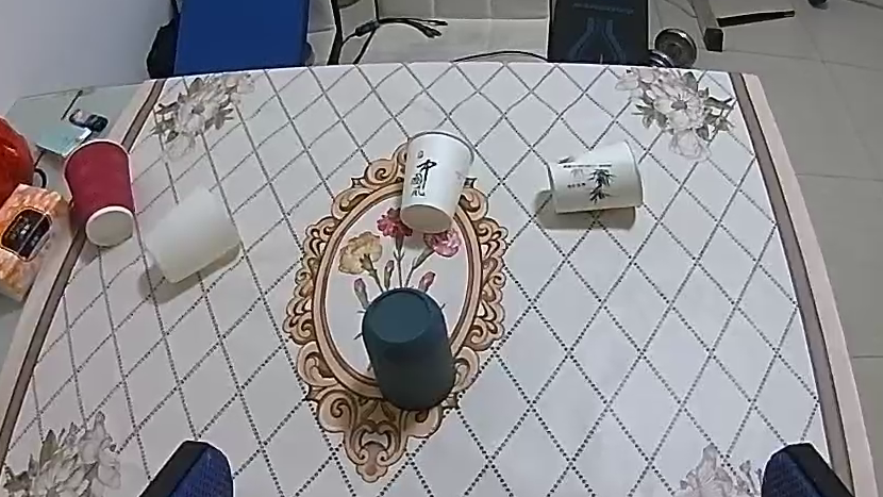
The dark teal cup at (405, 345) is approximately 6.7 centimeters in width.
The Euclidean distance from the plain white cup at (193, 234) to the red cup at (100, 192) measures 14.7 centimeters.
Of the dark teal cup at (405, 345) and the plain white cup at (193, 234), the lower depth value goes to the dark teal cup.
